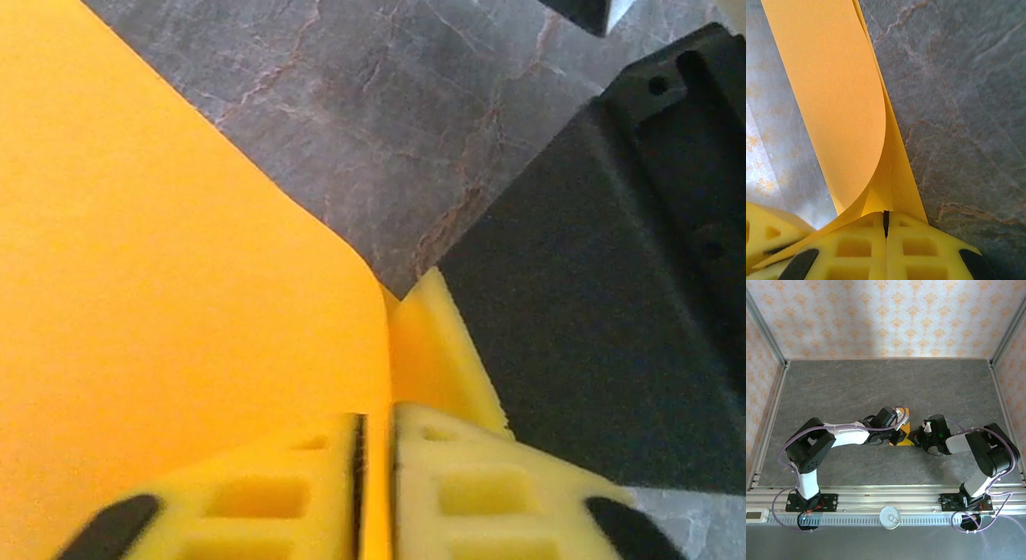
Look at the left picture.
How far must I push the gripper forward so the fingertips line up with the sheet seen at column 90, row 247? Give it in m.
0.032
